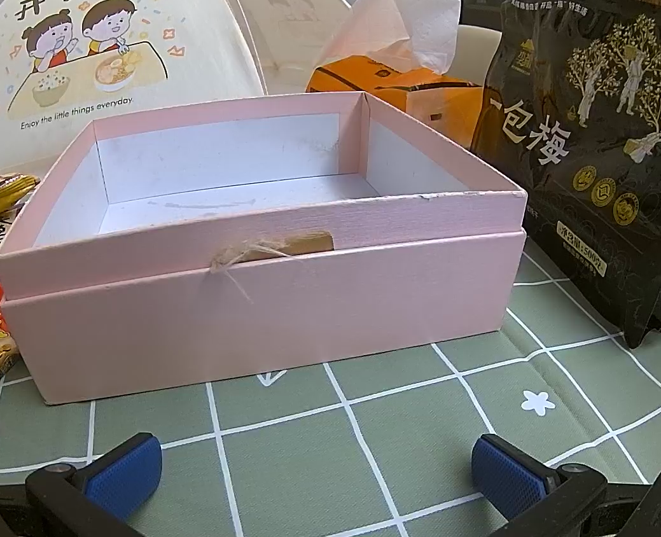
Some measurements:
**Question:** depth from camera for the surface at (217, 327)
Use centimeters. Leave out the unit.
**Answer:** 16.2

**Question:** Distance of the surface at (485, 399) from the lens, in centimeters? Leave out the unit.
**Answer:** 16.9

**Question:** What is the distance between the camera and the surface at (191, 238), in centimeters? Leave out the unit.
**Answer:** 14.4

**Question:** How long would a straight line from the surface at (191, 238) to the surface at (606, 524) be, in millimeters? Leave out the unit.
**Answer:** 137

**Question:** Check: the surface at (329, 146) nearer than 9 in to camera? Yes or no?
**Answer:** No.

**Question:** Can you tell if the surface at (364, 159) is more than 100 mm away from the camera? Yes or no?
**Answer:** Yes.

